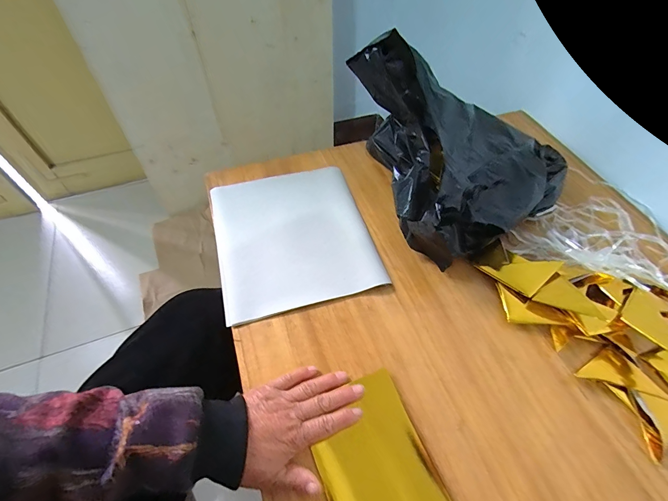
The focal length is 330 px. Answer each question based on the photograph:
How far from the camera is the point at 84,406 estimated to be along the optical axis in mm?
280

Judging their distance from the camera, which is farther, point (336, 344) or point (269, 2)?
point (269, 2)

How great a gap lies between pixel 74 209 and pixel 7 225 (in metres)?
0.181

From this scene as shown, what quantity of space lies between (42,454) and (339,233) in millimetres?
388

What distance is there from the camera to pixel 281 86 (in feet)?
3.340

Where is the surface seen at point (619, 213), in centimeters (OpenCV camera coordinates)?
(45.4, -5.9, 52.9)

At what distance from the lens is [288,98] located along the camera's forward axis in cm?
104.5

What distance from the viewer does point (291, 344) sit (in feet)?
1.337

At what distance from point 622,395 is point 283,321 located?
0.402m

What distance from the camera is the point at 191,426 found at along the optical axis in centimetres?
28.4

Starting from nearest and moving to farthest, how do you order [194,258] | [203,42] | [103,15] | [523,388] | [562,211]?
[523,388], [562,211], [103,15], [203,42], [194,258]

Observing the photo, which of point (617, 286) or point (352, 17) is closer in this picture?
point (617, 286)

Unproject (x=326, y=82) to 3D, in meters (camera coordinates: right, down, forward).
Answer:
(-0.025, -0.528, 1.050)

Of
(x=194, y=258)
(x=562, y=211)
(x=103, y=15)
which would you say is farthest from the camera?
(x=194, y=258)

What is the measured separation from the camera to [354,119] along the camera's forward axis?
1.244 meters

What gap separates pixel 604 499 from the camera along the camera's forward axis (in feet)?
1.061

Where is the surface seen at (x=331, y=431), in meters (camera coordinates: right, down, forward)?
(-0.003, 0.185, 0.341)

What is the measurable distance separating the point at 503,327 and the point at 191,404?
0.369m

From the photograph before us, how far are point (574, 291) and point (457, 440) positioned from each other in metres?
0.237

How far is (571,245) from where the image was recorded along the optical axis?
456mm

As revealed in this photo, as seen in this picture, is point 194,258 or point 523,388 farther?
point 194,258

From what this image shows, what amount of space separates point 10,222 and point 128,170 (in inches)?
14.39

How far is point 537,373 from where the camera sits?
0.395 m
